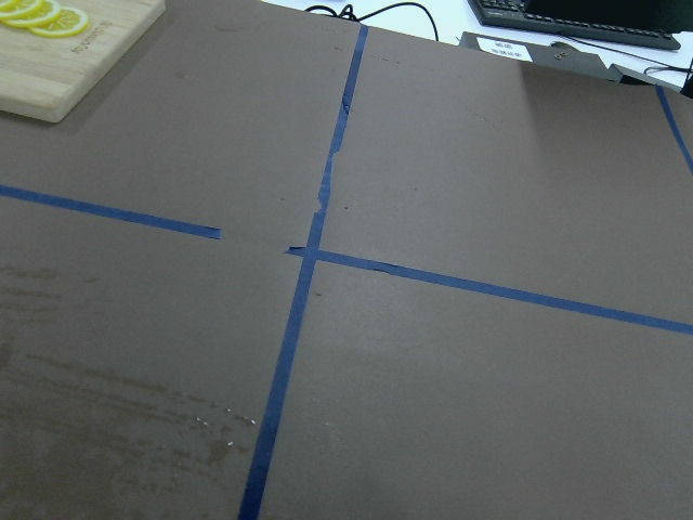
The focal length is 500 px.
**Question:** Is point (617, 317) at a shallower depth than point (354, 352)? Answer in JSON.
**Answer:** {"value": false}

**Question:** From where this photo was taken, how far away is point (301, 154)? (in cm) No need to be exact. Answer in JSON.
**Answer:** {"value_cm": 46}

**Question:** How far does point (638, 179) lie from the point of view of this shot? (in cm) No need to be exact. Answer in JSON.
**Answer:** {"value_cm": 54}

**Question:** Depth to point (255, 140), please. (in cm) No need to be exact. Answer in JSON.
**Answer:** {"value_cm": 47}

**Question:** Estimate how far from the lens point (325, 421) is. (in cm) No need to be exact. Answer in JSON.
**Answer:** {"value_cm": 31}

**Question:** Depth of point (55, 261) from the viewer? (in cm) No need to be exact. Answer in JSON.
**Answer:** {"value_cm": 35}

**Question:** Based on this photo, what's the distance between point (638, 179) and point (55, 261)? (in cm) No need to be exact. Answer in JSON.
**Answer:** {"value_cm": 55}

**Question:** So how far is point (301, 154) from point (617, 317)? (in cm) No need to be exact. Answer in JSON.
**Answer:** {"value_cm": 30}

